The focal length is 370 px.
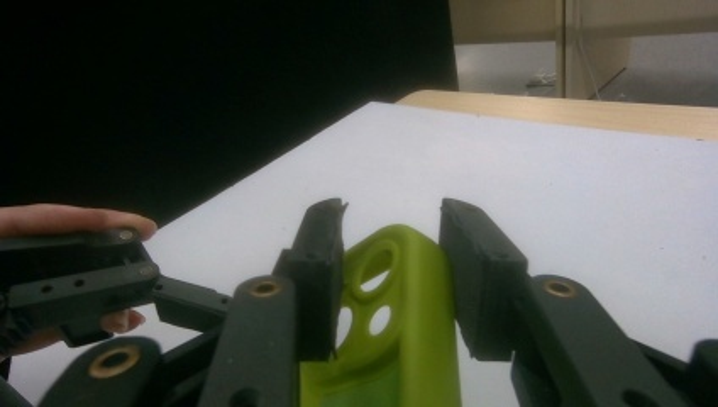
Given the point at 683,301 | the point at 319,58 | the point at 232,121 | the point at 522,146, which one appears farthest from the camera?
the point at 319,58

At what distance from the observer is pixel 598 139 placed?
321mm

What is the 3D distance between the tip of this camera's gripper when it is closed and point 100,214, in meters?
0.127

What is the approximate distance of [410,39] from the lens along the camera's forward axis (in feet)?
4.330

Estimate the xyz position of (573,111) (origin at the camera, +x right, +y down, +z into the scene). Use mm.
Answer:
(238, -103, 406)

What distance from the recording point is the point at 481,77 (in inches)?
89.25

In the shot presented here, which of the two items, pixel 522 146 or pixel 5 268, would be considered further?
pixel 522 146

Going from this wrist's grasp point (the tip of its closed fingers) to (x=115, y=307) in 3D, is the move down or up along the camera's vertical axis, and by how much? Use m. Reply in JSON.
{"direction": "down", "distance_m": 0.036}

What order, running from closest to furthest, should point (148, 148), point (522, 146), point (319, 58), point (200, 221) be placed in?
point (522, 146) → point (200, 221) → point (148, 148) → point (319, 58)

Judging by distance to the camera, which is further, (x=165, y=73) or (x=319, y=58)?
(x=319, y=58)

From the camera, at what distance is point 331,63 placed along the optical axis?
42.22 inches

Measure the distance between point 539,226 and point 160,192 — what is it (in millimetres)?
761

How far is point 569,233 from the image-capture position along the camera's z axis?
247mm

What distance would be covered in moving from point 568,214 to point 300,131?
2.852 feet

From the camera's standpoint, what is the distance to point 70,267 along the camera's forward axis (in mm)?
149

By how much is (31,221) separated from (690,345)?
0.943 ft

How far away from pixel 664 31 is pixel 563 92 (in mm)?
395

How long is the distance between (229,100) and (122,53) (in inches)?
9.05

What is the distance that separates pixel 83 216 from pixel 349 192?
0.248m

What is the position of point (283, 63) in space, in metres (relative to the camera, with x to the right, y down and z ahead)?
(-0.197, -0.366, 0.960)

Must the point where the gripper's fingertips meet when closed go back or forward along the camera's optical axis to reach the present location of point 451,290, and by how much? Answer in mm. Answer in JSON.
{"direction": "back", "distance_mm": 25}

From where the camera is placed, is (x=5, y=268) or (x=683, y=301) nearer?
(x=5, y=268)

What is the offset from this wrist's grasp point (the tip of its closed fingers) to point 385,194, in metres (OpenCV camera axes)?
(0.016, -0.016, 0.242)

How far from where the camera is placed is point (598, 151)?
1.009 ft

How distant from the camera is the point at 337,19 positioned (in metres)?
1.053

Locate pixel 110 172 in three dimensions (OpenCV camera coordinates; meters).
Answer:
(-0.480, -0.061, 0.706)

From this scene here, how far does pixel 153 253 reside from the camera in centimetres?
39.6
